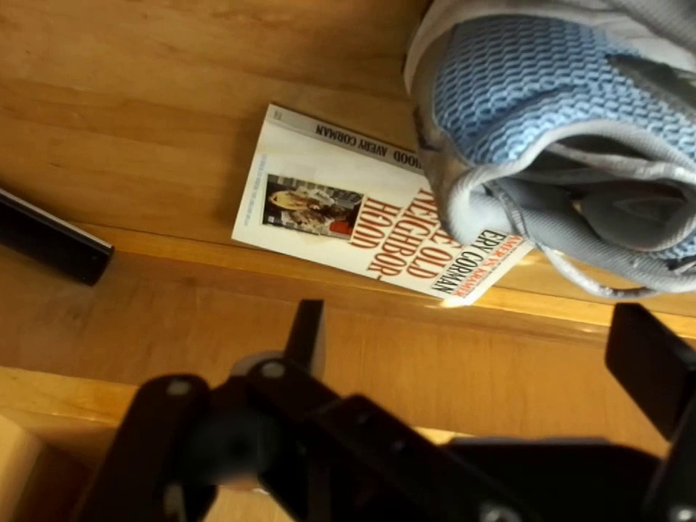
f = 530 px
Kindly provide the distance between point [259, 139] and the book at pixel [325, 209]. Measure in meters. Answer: 0.062m
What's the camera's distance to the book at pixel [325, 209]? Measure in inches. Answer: 12.7in
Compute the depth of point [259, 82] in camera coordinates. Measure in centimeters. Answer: 27.0cm
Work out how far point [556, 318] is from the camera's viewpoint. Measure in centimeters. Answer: 39.7cm
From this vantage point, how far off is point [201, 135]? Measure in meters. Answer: 0.308m
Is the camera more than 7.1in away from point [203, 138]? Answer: yes
